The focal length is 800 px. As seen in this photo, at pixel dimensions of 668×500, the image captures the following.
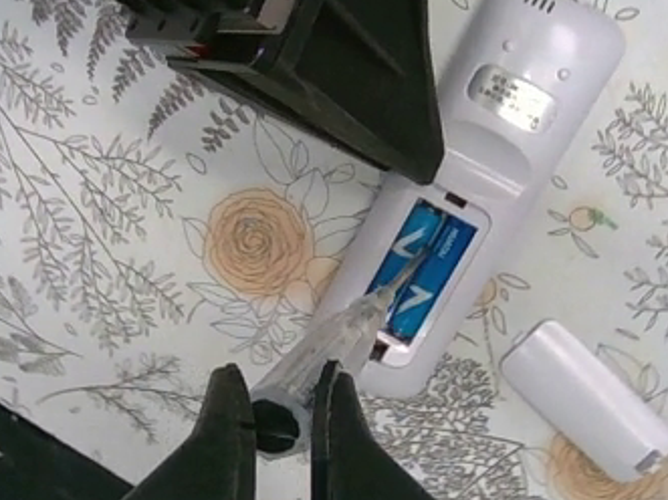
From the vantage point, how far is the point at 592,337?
0.27 metres

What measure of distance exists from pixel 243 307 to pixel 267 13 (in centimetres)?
13.9

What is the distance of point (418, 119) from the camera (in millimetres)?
235

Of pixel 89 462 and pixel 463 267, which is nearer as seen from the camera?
pixel 463 267

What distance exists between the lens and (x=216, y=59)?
0.20 meters

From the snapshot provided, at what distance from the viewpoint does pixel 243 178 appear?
28.4 cm

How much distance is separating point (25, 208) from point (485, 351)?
0.591 ft

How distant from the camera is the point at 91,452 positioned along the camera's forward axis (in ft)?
1.03

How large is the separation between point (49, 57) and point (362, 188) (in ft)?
0.41

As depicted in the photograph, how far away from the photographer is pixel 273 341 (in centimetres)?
29.3

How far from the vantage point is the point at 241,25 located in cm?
18.4

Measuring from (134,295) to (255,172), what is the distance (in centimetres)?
6.7

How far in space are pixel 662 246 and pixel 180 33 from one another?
0.17 metres

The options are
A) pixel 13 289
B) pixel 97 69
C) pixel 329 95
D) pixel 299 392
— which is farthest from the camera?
pixel 13 289

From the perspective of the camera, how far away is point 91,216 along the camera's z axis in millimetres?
296

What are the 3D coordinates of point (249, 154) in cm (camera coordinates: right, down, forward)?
(-3.0, -3.4, 28.2)

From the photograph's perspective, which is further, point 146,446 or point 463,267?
point 146,446

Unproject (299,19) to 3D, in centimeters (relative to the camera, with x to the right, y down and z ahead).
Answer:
(-0.8, -5.2, 18.3)

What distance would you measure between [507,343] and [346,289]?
0.200ft

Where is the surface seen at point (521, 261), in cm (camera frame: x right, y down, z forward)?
(6.4, 0.4, 27.4)

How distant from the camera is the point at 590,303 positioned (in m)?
0.27

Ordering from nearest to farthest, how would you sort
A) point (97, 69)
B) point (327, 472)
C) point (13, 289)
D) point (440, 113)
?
point (327, 472) < point (440, 113) < point (97, 69) < point (13, 289)

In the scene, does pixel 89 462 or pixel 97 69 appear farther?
pixel 89 462
